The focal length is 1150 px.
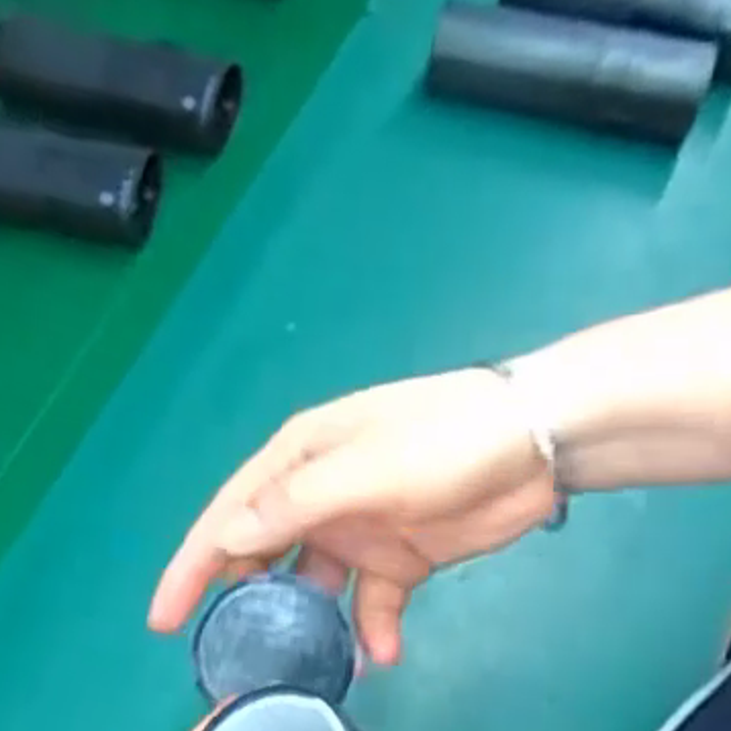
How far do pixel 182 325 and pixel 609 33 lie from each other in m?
0.313

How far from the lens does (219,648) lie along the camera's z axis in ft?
1.198

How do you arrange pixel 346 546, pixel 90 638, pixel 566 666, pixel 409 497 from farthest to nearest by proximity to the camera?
pixel 90 638 → pixel 566 666 → pixel 346 546 → pixel 409 497

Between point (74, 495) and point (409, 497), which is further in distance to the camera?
point (74, 495)

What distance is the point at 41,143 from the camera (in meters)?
0.693

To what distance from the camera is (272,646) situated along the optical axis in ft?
1.192

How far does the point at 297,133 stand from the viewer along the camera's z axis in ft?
2.431

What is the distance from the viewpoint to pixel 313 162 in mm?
739

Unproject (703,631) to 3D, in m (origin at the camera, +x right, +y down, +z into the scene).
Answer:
(0.170, 0.136, 0.597)

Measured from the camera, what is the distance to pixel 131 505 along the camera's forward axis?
2.394 ft

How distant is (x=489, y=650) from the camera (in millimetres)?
592

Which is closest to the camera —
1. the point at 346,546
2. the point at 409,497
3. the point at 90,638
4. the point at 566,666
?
the point at 409,497

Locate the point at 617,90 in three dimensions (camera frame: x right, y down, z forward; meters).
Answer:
(0.151, -0.166, 0.747)

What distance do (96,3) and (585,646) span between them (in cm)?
63.2

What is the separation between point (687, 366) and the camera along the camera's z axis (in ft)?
1.214

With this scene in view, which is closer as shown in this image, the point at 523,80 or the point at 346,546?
the point at 346,546

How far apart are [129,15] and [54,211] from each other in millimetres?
291

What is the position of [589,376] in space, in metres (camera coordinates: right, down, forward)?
(0.070, 0.004, 0.377)

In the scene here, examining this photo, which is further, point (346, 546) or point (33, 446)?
point (33, 446)

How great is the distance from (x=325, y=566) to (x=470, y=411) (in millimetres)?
76

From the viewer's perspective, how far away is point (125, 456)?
730mm

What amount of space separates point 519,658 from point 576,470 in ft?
0.781

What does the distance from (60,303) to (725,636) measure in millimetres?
432
